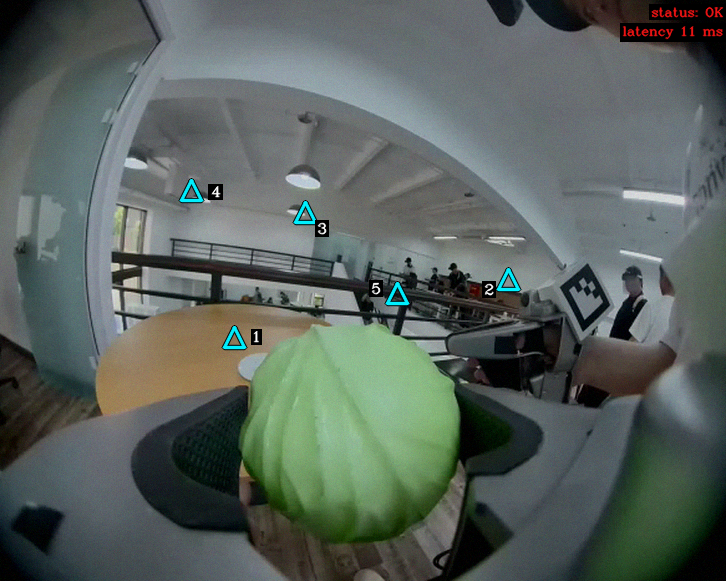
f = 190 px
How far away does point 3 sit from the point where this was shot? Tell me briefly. 6.27m or so.
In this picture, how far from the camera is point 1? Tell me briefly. Roughly 0.63m.
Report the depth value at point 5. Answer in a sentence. It's roughly 1.43m from the lens.
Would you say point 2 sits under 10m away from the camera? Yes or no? yes
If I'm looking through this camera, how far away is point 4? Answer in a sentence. Point 4 sits about 4.04m away.
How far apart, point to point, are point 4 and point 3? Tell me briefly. Straight line: 3.89m.
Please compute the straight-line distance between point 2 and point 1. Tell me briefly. 7.50m
